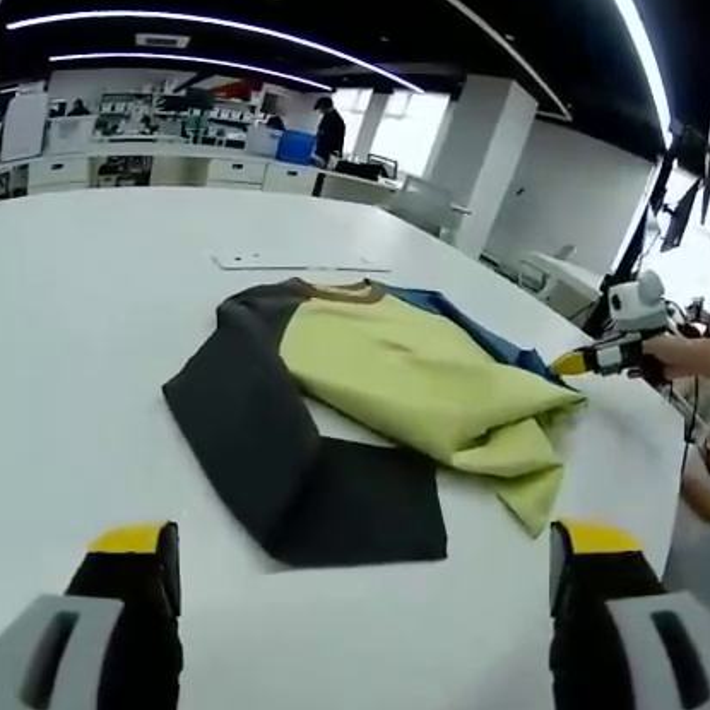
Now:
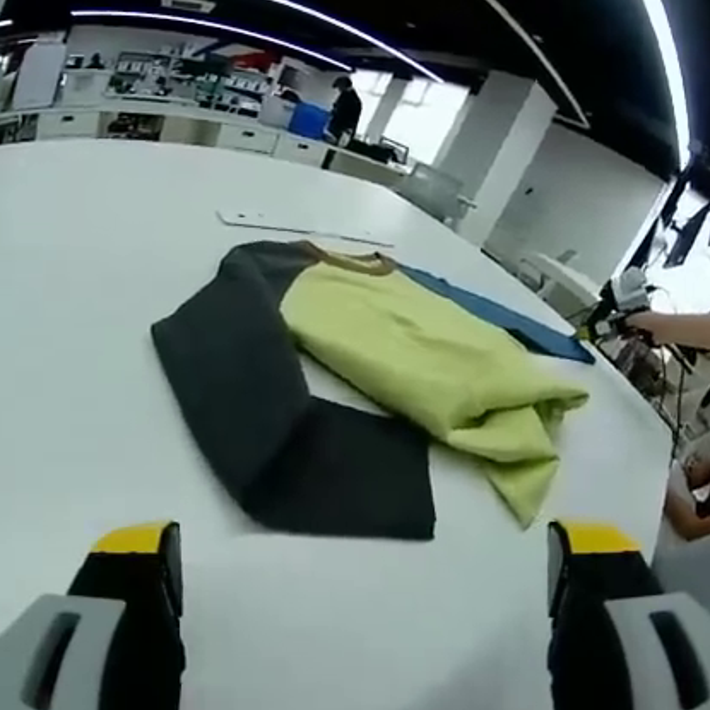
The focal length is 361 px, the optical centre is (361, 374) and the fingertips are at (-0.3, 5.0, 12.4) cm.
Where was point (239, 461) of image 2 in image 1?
[255, 505]
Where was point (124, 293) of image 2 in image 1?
[127, 351]
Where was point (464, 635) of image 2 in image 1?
[478, 645]
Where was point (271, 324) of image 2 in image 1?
[274, 371]
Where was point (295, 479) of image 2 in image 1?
[310, 518]
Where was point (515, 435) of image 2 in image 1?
[519, 449]
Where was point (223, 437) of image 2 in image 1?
[240, 485]
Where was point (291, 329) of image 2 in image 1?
[292, 373]
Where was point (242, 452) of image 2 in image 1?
[257, 496]
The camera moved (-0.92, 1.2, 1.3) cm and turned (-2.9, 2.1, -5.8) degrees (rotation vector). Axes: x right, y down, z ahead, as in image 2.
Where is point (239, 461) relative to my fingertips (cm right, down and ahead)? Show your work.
Same point in image 1: (255, 505)
Lens distortion: too large to triangulate
Depth by eye ≈ 16.0 cm
Right of the camera ≈ -5.7 cm
Down from the camera ≈ 4.1 cm
From the fingertips = (right, down, depth) - fingertips = (-5.7, 4.1, 16.0) - (-0.3, 5.0, 12.4) = (-5.4, -0.9, 3.6) cm
Would the fingertips close on that exact spot? no
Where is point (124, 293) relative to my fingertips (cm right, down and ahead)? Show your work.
Same point in image 1: (127, 351)
Lens distortion: too large to triangulate
Depth by eye ≈ 22.5 cm
Right of the camera ≈ -17.9 cm
Down from the camera ≈ -6.1 cm
From the fingertips = (right, down, depth) - fingertips = (-17.9, -6.1, 22.5) - (-0.3, 5.0, 12.4) = (-17.6, -11.1, 10.1) cm
Would the fingertips close on that exact spot? no
